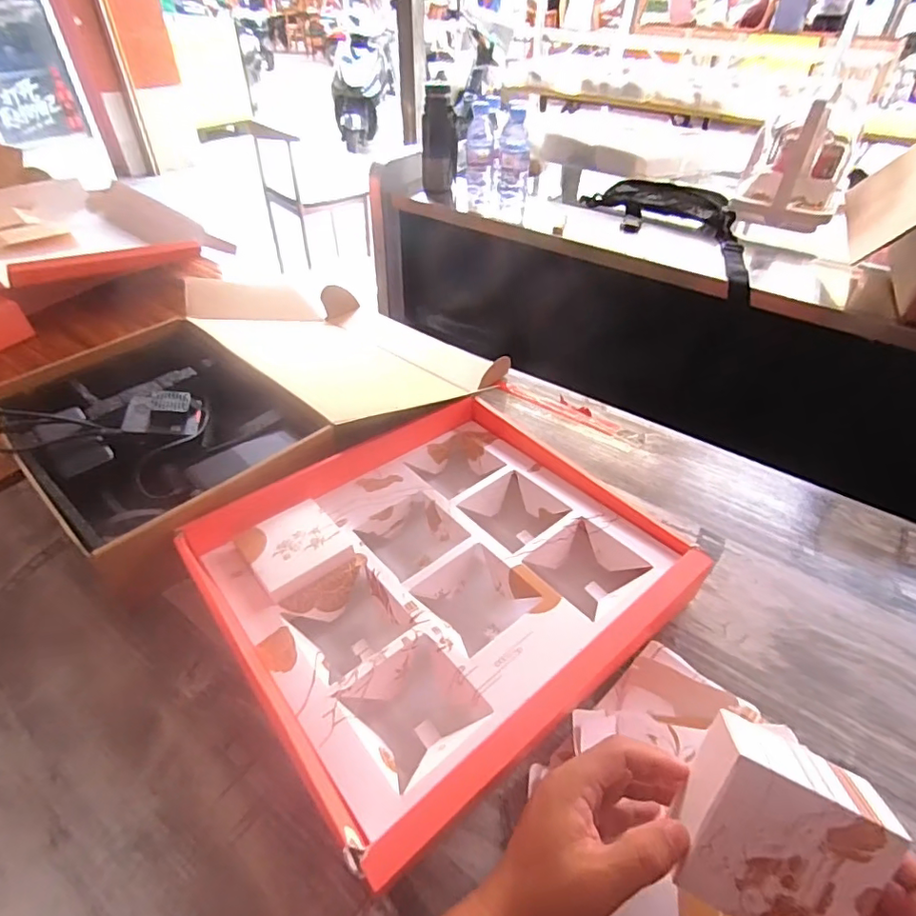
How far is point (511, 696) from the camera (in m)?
0.49
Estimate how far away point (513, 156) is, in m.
1.10
